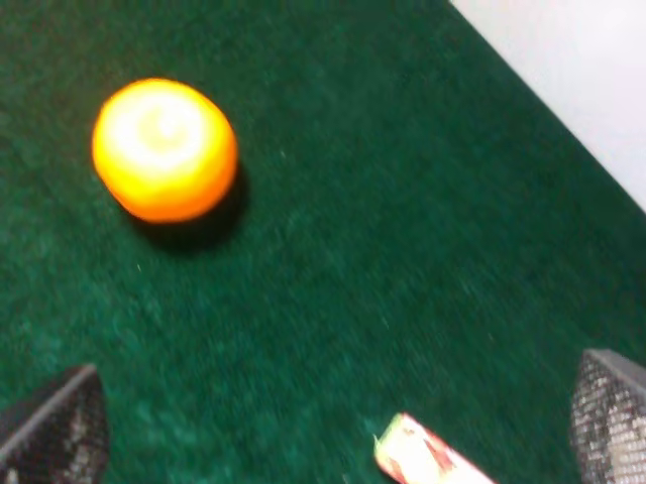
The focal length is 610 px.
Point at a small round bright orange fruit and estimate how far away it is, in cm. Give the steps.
Position in the image: (165, 146)
Endpoints: (110, 98), (216, 203)
Size in the image = sqrt((216 - 110)**2 + (203 - 98)**2) = 149 px
Physical size ~ 7.7 cm
Depth = focal length * physical size / size in the image = 610 * 7.7 / 149 = 31.5 cm
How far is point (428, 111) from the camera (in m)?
0.398
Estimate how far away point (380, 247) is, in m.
0.373
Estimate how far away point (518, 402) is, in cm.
36.1
